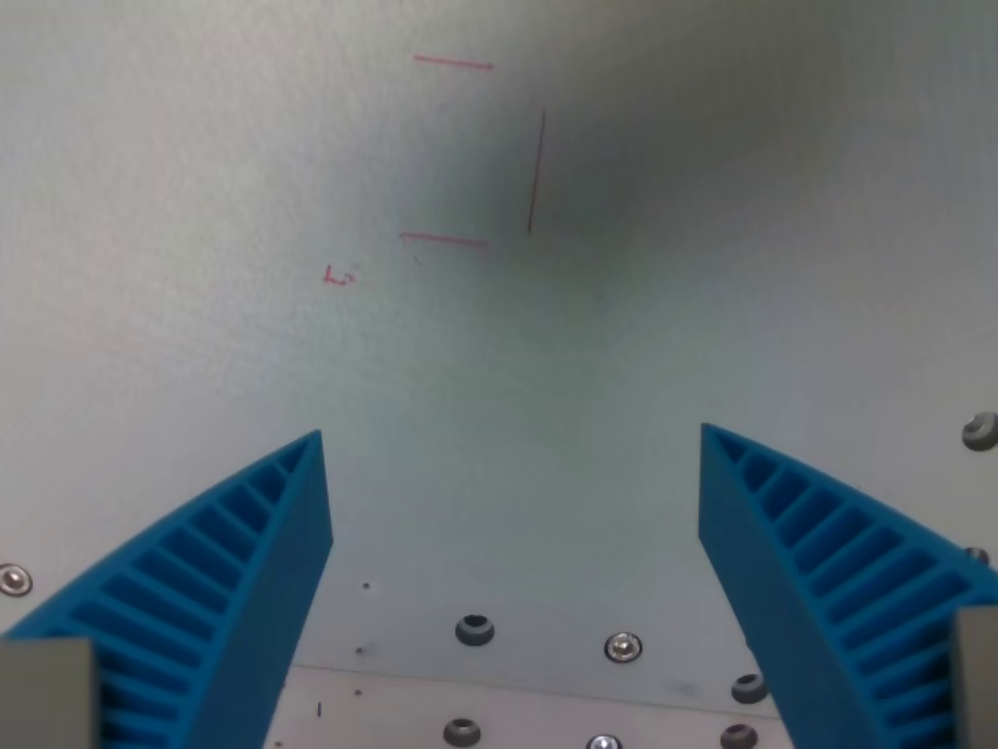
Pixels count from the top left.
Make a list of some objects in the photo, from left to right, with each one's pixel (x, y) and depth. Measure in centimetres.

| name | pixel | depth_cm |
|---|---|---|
| silver metal screw | [16, 581] | 43.6 |
| black rubber grommet | [476, 629] | 44.5 |
| silver metal screw | [621, 646] | 44.8 |
| black rubber grommet | [750, 688] | 45.7 |

